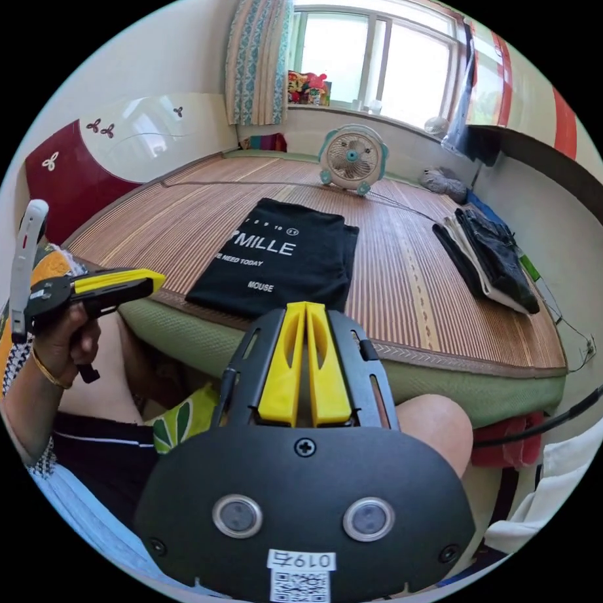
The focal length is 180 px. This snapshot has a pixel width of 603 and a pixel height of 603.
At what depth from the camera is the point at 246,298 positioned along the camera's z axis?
35.7cm

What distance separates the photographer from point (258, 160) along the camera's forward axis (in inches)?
50.23

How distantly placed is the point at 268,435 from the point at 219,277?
39.7 centimetres

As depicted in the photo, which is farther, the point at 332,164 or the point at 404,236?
the point at 332,164

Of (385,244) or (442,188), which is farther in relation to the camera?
(442,188)

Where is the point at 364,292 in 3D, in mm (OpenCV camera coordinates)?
(143, -22, 400)

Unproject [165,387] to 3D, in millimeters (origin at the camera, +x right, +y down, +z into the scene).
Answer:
(-458, 283, 470)

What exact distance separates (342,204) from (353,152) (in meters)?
0.335

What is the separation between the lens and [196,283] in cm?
37.8

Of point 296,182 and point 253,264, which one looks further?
point 296,182

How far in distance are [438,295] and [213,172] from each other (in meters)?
1.477

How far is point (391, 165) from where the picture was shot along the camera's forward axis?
142.1 cm

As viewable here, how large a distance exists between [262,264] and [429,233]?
27.15 inches

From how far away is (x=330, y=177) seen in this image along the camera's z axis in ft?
2.672

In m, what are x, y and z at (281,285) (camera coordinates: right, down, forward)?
(-0.042, -0.034, 0.375)

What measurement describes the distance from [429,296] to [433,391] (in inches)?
9.15

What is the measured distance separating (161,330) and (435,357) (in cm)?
60.6

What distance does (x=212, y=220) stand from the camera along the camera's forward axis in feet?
1.816

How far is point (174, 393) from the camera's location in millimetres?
502

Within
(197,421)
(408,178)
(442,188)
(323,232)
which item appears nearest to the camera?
(197,421)

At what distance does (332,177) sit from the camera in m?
0.812

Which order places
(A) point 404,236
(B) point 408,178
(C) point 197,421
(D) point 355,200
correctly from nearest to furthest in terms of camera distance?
1. (C) point 197,421
2. (A) point 404,236
3. (D) point 355,200
4. (B) point 408,178

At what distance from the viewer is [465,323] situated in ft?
1.139
